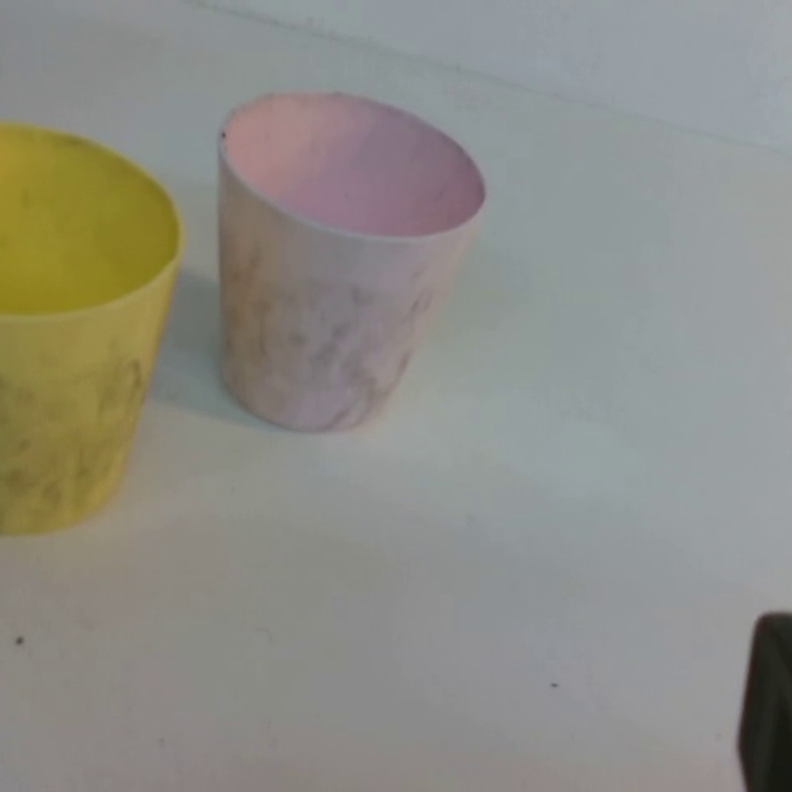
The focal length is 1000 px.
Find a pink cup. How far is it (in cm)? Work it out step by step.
Location: (348, 202)
Edges: (352, 98), (352, 426)
Size in the image = 426 − 98 = 328 px
Actual size ≈ 10.4 cm
Depth = focal length × actual size / size in the image = 1000 × 10.4 / 328 = 31.7 cm
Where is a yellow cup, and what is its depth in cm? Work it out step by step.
Location: (40, 243)
Edges: (40, 129), (40, 532)
Size in the image = 532 − 129 = 403 px
Actual size ≈ 10.5 cm
Depth = focal length × actual size / size in the image = 1000 × 10.5 / 403 = 26.1 cm
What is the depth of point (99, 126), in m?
0.433
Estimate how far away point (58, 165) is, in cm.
26.1
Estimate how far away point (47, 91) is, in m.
0.442
